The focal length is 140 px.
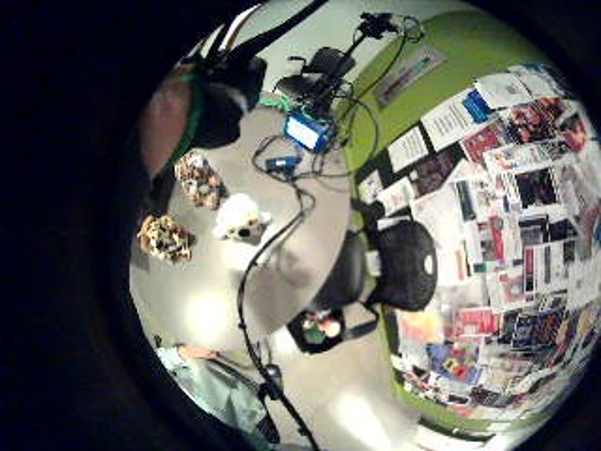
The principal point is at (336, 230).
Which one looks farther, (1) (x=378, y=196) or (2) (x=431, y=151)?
(1) (x=378, y=196)

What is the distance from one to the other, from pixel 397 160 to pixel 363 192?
441mm

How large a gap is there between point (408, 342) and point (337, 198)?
1.142 m

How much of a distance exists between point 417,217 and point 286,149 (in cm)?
76.4

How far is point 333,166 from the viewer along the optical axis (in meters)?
0.494

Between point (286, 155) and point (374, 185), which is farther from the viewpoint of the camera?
point (374, 185)

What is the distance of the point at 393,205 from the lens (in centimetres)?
96.0

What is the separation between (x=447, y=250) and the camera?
0.600m

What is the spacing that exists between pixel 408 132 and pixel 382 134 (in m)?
0.304

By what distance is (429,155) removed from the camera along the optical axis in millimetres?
664

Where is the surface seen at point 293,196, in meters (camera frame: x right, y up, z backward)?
(-0.124, 0.101, -0.404)

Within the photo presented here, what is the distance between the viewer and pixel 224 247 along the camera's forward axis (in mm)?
286

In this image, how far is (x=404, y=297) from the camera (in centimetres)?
58.4

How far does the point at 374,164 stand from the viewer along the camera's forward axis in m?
1.105

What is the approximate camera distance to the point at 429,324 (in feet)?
2.207

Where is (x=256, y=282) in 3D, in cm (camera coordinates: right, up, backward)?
(-19.4, -12.8, -30.6)

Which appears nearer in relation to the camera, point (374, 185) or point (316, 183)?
point (316, 183)

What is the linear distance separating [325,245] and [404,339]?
3.449ft

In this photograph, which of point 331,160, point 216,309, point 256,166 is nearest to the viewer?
point 216,309

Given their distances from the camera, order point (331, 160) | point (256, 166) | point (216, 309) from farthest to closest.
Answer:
1. point (331, 160)
2. point (256, 166)
3. point (216, 309)

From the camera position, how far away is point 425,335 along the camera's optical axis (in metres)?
0.686

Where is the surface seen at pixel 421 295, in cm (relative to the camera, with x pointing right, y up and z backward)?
(37.8, -29.0, -53.2)

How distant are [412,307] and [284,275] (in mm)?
564
